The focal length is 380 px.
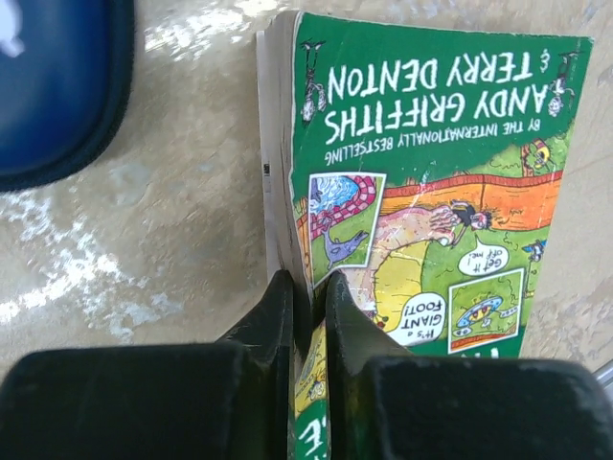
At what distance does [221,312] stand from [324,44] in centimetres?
11.1

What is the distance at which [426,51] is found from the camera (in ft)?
0.406

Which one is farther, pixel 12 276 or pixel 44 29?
pixel 12 276

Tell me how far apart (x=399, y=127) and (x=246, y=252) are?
0.252ft

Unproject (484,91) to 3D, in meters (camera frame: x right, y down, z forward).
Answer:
(0.062, -0.053, 0.136)

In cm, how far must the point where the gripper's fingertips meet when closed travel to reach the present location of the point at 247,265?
2.8

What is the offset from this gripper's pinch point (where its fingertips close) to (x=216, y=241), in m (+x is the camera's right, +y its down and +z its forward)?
(-0.037, -0.016, 0.000)

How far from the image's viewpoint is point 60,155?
91mm

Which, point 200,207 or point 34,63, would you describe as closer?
point 34,63

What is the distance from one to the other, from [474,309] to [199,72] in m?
0.155

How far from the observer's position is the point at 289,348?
0.249 feet

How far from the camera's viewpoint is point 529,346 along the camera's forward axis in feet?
0.815

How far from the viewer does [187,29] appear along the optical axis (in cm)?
12.1

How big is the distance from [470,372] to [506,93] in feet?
0.453

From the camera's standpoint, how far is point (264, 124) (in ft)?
0.441

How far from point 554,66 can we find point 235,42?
4.70 inches

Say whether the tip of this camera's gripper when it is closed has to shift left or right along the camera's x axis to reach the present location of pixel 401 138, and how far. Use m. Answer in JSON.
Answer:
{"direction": "right", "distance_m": 0.032}

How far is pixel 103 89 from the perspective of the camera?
91mm

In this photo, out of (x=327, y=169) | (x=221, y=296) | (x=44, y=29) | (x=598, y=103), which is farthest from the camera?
(x=598, y=103)

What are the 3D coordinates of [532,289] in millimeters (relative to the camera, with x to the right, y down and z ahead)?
(108, 27, 186)

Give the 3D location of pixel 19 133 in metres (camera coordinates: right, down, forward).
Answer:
(-0.066, -0.023, 0.084)

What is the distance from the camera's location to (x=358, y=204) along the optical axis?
135mm

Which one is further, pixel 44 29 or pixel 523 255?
pixel 523 255

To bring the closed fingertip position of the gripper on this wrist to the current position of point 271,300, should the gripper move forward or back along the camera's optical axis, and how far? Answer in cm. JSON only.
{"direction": "back", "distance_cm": 4.0}

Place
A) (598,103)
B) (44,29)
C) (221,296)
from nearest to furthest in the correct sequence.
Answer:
1. (44,29)
2. (221,296)
3. (598,103)

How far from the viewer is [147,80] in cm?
12.2
